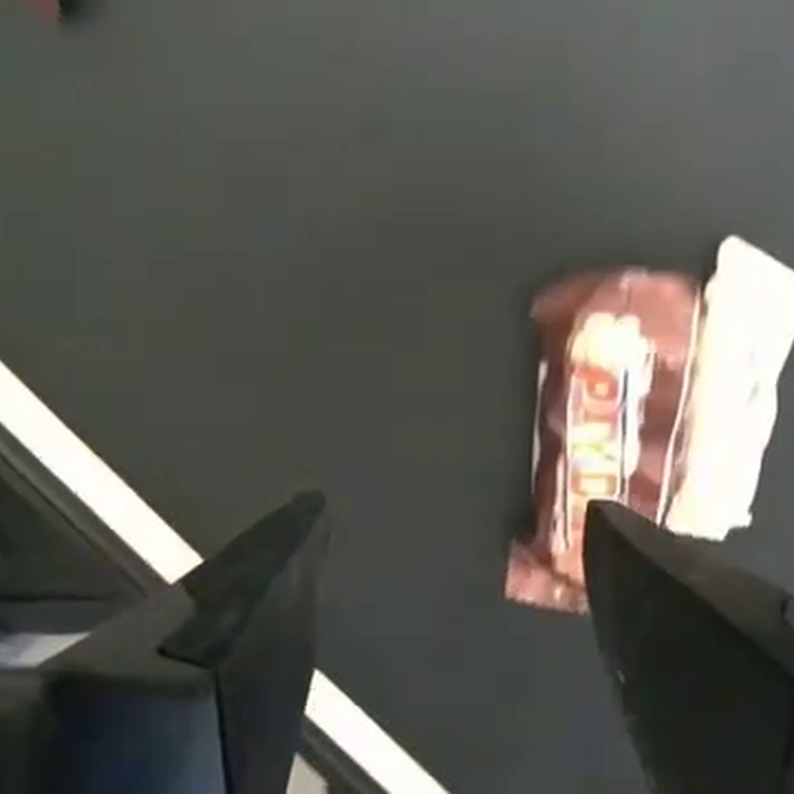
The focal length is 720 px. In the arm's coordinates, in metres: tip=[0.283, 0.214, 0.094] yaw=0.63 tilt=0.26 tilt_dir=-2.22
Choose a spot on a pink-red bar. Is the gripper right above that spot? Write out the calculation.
Pink-red bar: pixel (592, 433)
Where the gripper would land: (527, 322)
Offset right in the picture ≈ 0.020 m
Offset up in the picture ≈ -0.021 m
Picture right, in the arm's axes = (cos(yaw), sin(yaw)) = (cos(0.63), sin(0.63)) = (0.808, 0.589)
Picture up, in the arm's axes = (-sin(yaw), cos(yaw)) = (-0.589, 0.808)
Move = offset right · picture right + offset up · picture up = 0.020 · (0.808, 0.589) + (-0.021) · (-0.589, 0.808) = (0.029, -0.005) m
New position = tip + move = (0.283, 0.214) + (0.029, -0.005) = (0.312, 0.209) m
Length of the move = √(0.029² + (-0.005)²) = 0.029 m
Lined up (within 0.02 m)? 0.029 ≥ 0.02, so no
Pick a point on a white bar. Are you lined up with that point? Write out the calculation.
White bar: pixel (735, 387)
Where the gripper would land: (527, 322)
Offset right in the picture ≈ 0.051 m
Offset up in the picture ≈ -0.006 m
Picture right, in the arm's axes = (cos(yaw), sin(yaw)) = (cos(0.63), sin(0.63)) = (0.808, 0.589)
Picture up, in the arm's axes = (-sin(yaw), cos(yaw)) = (-0.589, 0.808)
Move = offset right · picture right + offset up · picture up = 0.051 · (0.808, 0.589) + (-0.006) · (-0.589, 0.808) = (0.045, 0.025) m
New position = tip + move = (0.283, 0.214) + (0.045, 0.025) = (0.328, 0.239) m
Length of the move = √(0.045² + 0.025²) = 0.051 m
Lined up (within 0.02 m)? 0.051 ≥ 0.02, so no
